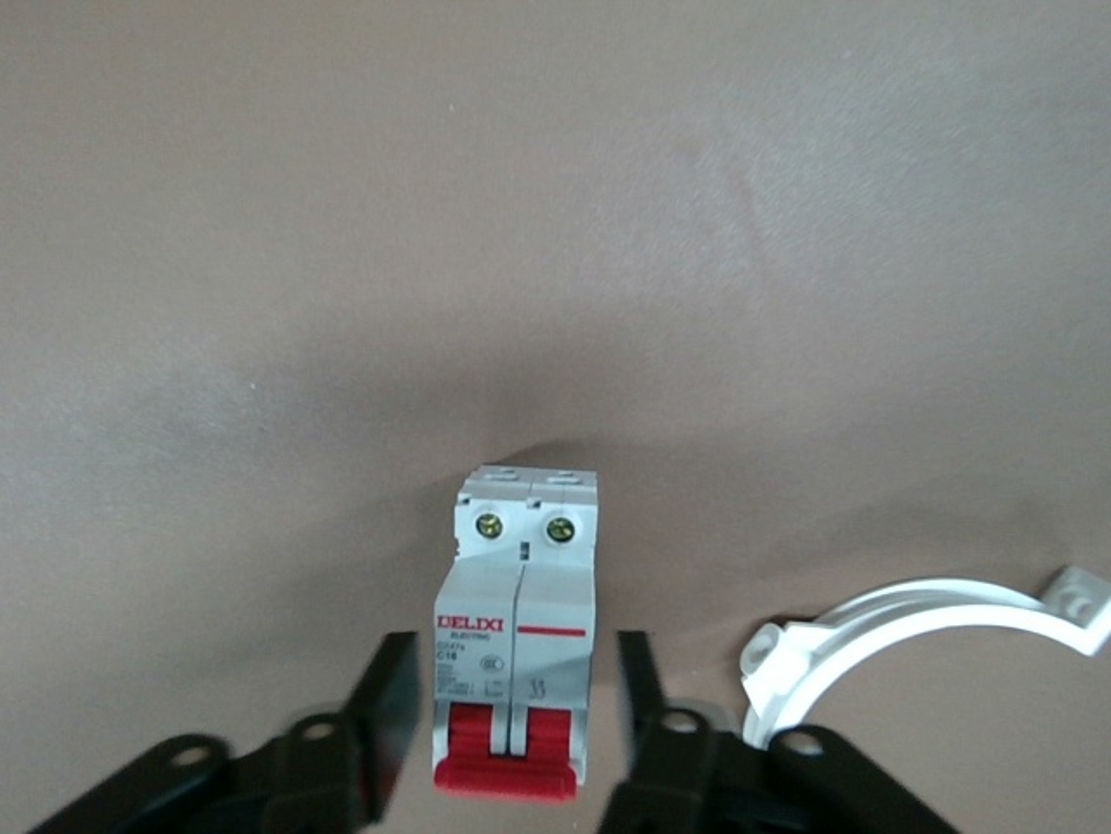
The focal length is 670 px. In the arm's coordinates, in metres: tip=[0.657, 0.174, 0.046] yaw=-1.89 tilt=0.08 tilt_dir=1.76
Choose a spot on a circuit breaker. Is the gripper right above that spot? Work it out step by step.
Circuit breaker: pixel (514, 633)
Spot straight below the gripper: (515, 664)
Error right in the picture ≈ 0.002 m
Error up in the picture ≈ 0.014 m
Picture right, in the arm's axes = (cos(yaw), sin(yaw)) = (cos(-1.89), sin(-1.89)) = (-0.314, -0.949)
Picture up, in the arm's axes = (-sin(yaw), cos(yaw)) = (0.949, -0.314)
Move = error right × picture right + error up × picture up = 0.002 × (-0.314, -0.949) + 0.014 × (0.949, -0.314) = (0.013, -0.006) m
Target = tip + move = (0.657, 0.174) + (0.013, -0.006) = (0.670, 0.168) m
Length of the move = √(0.013² + (-0.006)²) = 0.014 m
Lined up (within 0.02 m)? 0.014 < 0.02, so yes
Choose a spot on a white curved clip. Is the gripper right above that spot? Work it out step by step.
White curved clip: pixel (884, 629)
Spot straight below the gripper: (515, 664)
Error right in the picture ≈ 0.103 m
Error up in the picture ≈ -0.006 m, after correcting for the viewing angle (in raw pixels, the point is above the landing spot)
Picture right, in the arm's axes = (cos(yaw), sin(yaw)) = (cos(-1.89), sin(-1.89)) = (-0.314, -0.949)
Picture up, in the arm's axes = (-sin(yaw), cos(yaw)) = (0.949, -0.314)
Move = error right × picture right + error up × picture up = 0.103 × (-0.314, -0.949) + (-0.006) × (0.949, -0.314) = (-0.038, -0.096) m
Target = tip + move = (0.657, 0.174) + (-0.038, -0.096) = (0.619, 0.078) m
Length of the move = √((-0.038)² + (-0.096)²) = 0.103 m
Lined up (within 0.02 m)? 0.103 ≥ 0.02, so no
